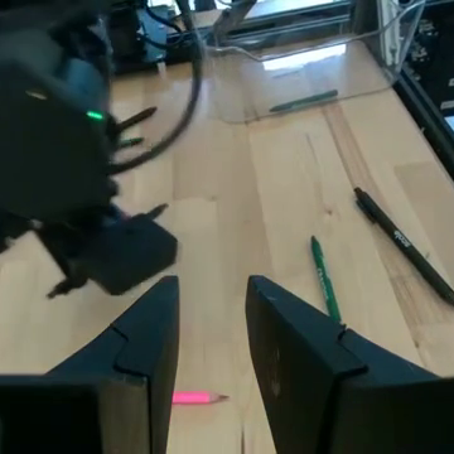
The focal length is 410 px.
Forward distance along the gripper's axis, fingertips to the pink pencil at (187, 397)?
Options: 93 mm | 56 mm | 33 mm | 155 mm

155 mm

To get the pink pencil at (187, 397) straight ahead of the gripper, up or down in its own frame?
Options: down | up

down

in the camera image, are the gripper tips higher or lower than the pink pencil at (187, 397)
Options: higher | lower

higher

